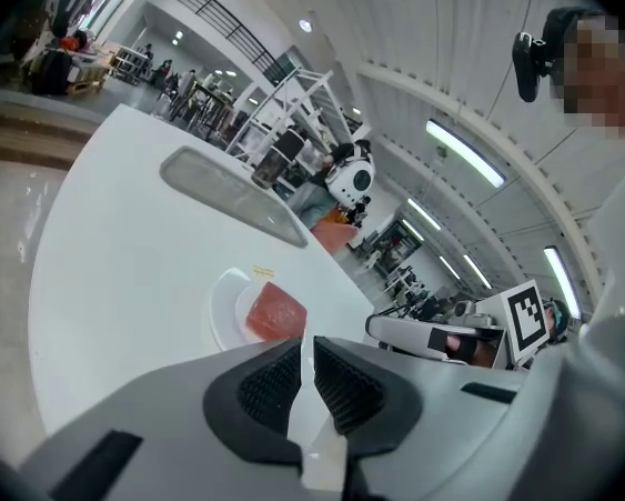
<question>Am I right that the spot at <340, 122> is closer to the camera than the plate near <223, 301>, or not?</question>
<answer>no</answer>
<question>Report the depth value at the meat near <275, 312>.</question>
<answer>approx. 16.3 centimeters</answer>
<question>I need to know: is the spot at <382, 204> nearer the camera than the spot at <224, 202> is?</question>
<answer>no</answer>
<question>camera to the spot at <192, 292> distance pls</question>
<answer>approx. 13.0 centimeters</answer>
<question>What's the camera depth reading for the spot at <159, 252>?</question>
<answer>approx. 12.7 centimeters</answer>
